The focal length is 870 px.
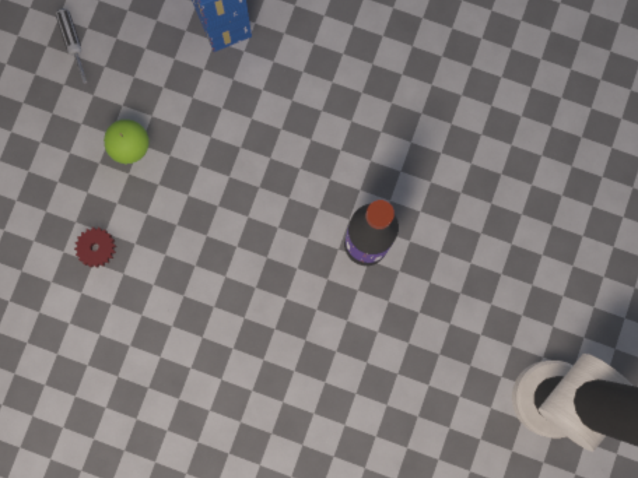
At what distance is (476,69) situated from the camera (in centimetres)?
122.9

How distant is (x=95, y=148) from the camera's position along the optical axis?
3.949 ft

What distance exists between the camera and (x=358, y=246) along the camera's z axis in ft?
3.438

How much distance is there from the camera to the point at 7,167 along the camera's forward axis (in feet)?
3.930

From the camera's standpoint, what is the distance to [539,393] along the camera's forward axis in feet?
3.611

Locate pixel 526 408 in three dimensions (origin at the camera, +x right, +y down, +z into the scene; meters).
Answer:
(0.269, 0.220, 1.122)

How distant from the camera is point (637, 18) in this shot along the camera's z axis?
124.4 cm

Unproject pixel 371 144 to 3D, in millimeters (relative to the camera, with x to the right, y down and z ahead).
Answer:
(72, -131, 1210)

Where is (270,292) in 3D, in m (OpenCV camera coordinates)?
(-0.066, 0.073, 1.176)

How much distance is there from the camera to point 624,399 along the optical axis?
0.862 meters

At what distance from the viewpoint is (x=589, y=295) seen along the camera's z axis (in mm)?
1182

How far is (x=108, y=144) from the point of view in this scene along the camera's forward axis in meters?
1.156
